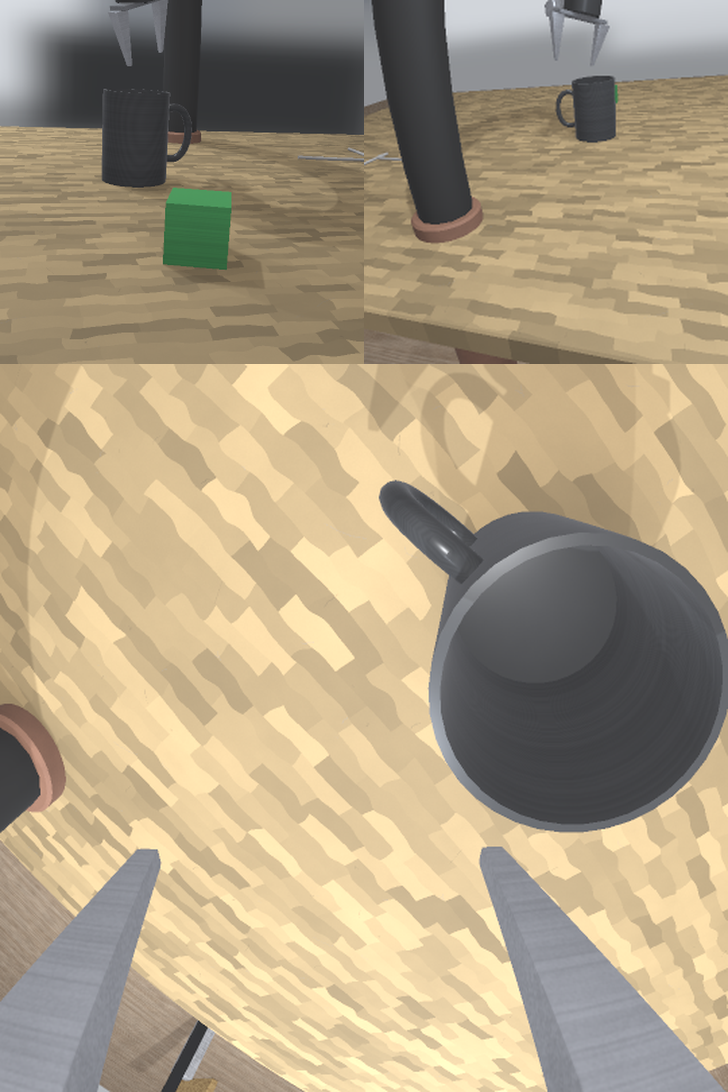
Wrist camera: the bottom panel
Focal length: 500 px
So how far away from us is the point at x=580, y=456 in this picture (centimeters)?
about 18.6 cm
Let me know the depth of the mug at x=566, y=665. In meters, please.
about 0.226 m
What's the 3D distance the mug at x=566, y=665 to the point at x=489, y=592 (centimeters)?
about 5.1 cm
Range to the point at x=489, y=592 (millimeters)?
about 219 mm
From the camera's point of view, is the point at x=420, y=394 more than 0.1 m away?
yep
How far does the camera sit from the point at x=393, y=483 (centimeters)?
about 14.1 cm
